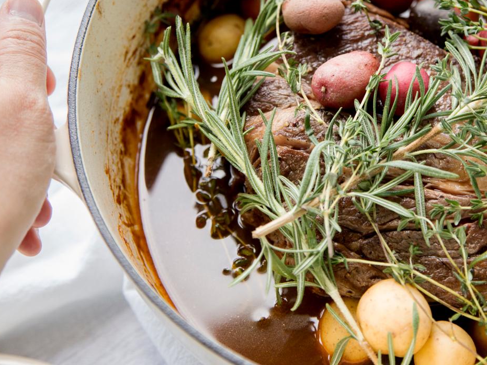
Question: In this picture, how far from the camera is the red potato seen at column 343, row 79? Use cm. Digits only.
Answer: 44.5

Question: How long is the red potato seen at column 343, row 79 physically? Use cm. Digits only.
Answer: 3.2

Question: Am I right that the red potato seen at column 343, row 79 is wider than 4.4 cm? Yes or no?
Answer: no

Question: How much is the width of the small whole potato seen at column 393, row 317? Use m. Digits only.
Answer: 0.032

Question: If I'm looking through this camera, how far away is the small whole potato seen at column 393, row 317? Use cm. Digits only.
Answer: 41.3

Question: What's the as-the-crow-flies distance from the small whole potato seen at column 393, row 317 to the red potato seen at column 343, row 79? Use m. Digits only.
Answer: 0.105

